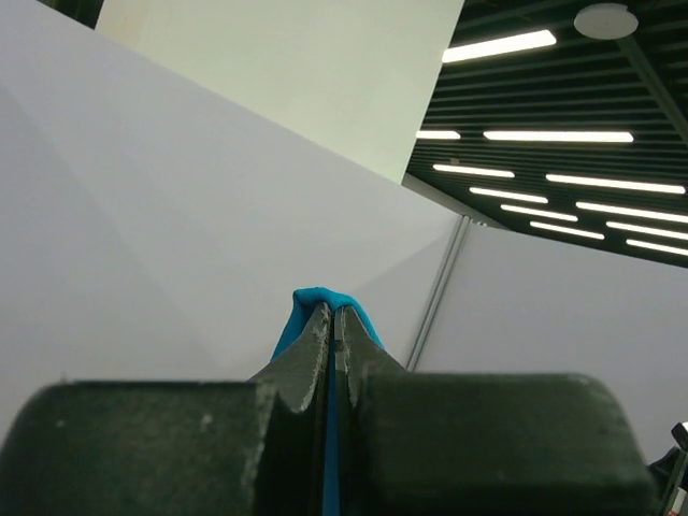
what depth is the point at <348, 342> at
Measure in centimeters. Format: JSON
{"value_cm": 10.5}
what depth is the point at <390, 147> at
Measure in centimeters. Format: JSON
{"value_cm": 114.8}
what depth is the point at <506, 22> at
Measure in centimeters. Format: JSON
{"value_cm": 241.1}
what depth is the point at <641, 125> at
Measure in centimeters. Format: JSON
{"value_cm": 269.8}
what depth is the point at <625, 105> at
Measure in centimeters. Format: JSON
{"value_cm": 257.7}
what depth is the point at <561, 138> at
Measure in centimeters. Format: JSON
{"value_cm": 320.4}
